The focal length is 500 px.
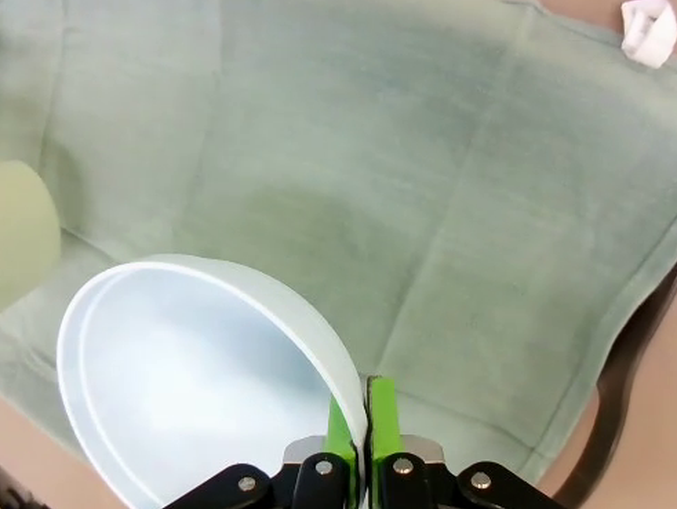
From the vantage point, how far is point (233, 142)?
0.21 m

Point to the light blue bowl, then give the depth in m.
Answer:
(186, 386), 0.178 m

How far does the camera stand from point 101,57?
0.23 meters

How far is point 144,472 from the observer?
0.18 metres

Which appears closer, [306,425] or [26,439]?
[306,425]

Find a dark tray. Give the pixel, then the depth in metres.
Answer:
[612,418], 0.182 metres

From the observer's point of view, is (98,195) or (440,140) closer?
(440,140)

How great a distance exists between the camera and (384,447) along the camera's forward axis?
113 mm

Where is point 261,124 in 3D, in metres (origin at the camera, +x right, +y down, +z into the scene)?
(-0.033, -0.055, 0.206)

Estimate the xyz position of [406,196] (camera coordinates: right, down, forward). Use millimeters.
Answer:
(26, -22, 192)

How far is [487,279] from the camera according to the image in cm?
18.7

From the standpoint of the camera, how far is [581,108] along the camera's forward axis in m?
0.15

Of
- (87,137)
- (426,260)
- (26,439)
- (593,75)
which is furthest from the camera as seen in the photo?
(26,439)

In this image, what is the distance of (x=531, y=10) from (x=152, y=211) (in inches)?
7.65

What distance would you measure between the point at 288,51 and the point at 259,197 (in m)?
0.06

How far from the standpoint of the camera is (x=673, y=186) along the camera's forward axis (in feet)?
0.48

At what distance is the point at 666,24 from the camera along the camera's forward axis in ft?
0.45

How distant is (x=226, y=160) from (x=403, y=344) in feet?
0.36

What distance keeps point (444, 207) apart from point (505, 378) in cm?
7.4
